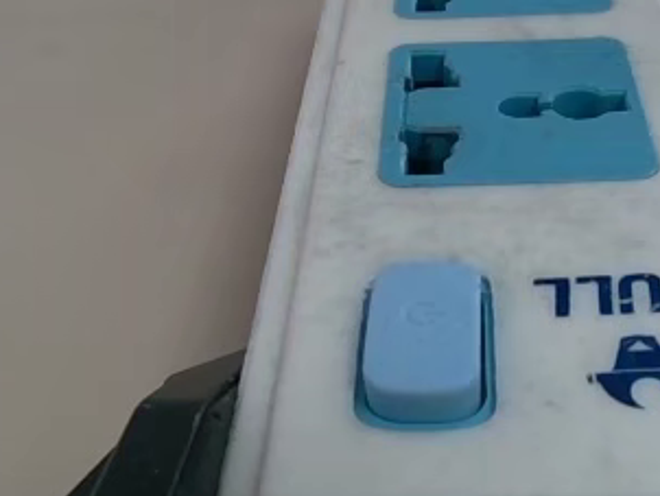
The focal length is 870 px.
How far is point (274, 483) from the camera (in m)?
0.07
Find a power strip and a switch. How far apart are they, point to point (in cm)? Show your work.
Power strip: at (545, 424), depth: about 7.6 cm
Switch: at (422, 341), depth: about 7.8 cm
Gap across the image: about 1.3 cm
Depth gap = 7.8 - 7.6 = 0.2 cm
Distance = sqrt(gap across the image^2 + depth gap^2) = sqrt(1.3^2 + 0.2^2) = 1.3 cm
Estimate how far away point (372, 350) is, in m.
0.08
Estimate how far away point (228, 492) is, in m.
0.07
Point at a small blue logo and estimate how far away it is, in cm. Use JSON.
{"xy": [641, 359], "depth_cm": 8.1}
